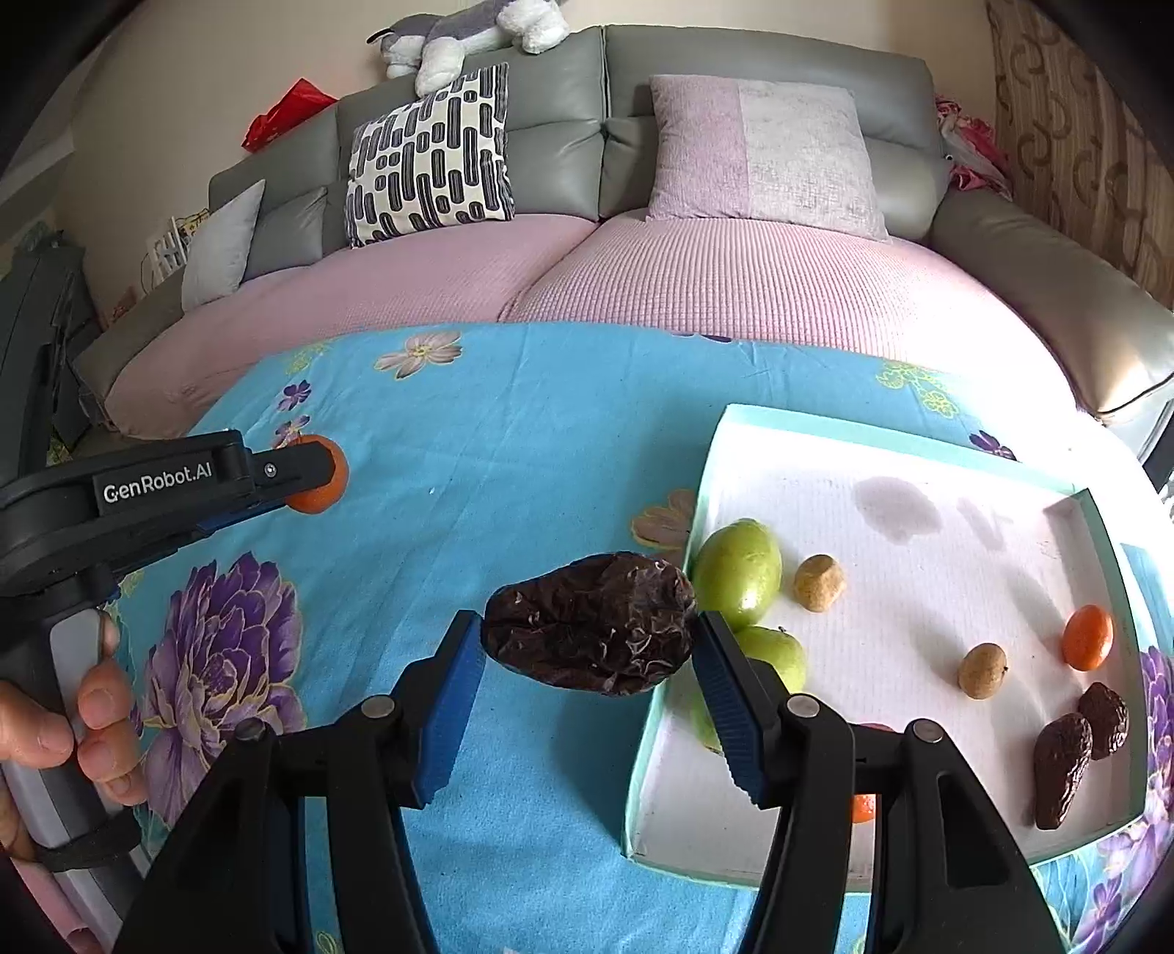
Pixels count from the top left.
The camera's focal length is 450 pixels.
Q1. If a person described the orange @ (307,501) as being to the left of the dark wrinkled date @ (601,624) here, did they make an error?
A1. no

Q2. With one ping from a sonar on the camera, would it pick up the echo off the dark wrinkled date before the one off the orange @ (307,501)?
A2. yes

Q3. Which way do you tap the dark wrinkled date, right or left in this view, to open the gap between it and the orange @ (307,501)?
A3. right

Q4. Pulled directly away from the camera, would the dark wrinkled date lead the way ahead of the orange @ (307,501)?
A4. no

